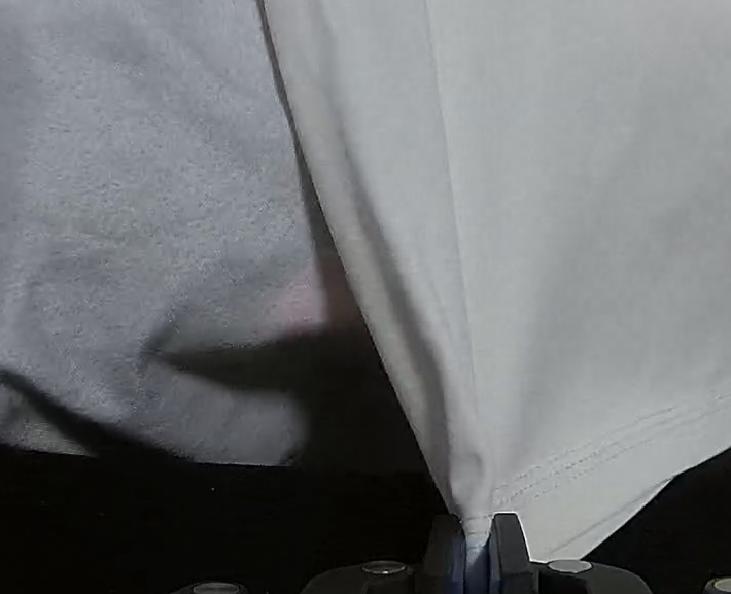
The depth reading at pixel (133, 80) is 17.0 centimeters.
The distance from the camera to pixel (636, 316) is 19.4 centimeters.
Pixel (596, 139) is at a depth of 20.2 centimeters.
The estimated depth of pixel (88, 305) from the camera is 16.2 centimeters.
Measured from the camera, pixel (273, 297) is 17.5 centimeters away.
